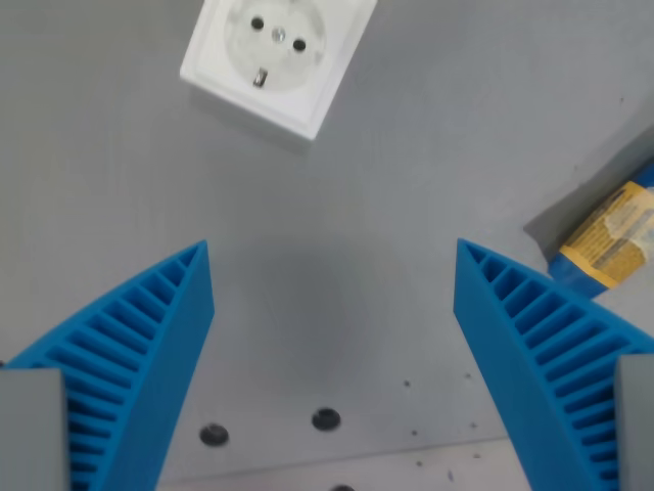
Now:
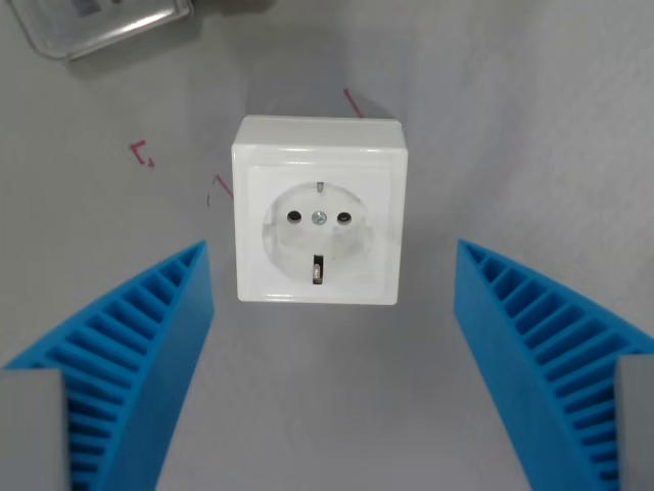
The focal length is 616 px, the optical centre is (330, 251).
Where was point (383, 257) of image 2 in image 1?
[322, 87]
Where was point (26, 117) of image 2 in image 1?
out of view
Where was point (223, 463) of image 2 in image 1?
[91, 260]
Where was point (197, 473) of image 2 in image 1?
[63, 260]
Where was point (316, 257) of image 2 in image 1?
[261, 69]
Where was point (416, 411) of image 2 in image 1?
[286, 273]
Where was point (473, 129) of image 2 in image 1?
[430, 29]
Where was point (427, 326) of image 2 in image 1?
[326, 196]
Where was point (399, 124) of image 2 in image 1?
out of view
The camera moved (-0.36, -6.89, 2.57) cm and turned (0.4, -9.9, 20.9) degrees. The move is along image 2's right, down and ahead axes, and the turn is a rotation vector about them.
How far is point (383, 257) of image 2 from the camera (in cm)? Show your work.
Same point in image 1: (322, 87)
Lens distortion: small
With the camera's turn undone = (322, 87) rotated by (-0.4, 9.9, -20.9) degrees = (369, 85)
Parallax in y = 85 - 257 = -172 px
Pixels from centre = 85 - 251 = -166 px
Depth = (focal length * move down - pixels from centre * move ahead) / parallax = (616 * (-6.89) - (-166) * 2.57) / (-172) = (-4244.24 - (-426.62)) / (-172) = -3817.62 / (-172) = 22.2 cm
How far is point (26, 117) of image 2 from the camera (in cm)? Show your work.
Same point in image 1: out of view, so can't triangulate
Depth ~ 24.9 cm
